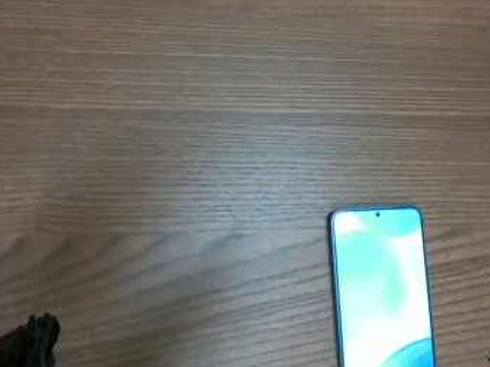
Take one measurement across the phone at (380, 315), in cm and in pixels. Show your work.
Real size ≈ 7.4 cm
Opposite edges: (337, 319), (430, 311)
Size in pixels = √((430 - 337)² + (319 - 311)²) = 93 px
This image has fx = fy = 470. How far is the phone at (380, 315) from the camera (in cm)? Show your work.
Depth = focal length × real size / size in pixels = 470 × 7.4 / 93 = 37.4 cm
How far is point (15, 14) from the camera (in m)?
0.328
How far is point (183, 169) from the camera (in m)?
0.339
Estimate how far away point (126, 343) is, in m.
0.314
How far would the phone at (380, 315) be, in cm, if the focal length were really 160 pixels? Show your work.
Depth = focal length × real size / size in pixels = 160 × 7.4 / 93 = 12.7 cm
